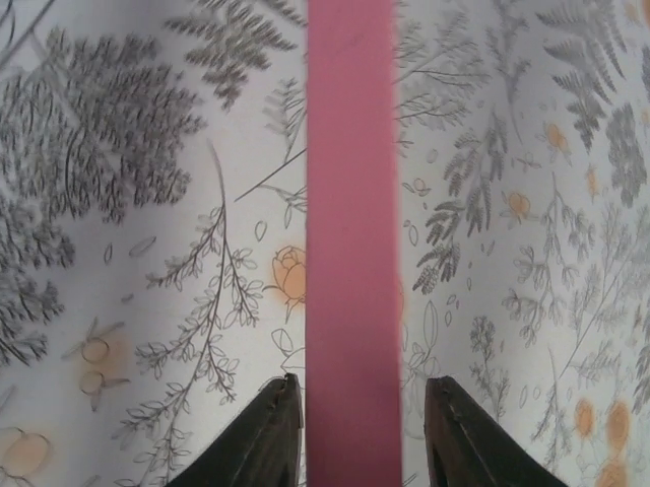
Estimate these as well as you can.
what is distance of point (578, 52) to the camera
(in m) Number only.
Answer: 0.270
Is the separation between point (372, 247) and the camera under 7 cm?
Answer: No.
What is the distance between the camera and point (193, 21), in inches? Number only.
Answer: 6.0
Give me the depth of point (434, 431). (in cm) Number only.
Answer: 7.8
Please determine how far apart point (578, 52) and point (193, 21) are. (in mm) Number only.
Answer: 244
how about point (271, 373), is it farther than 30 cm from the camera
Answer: No.
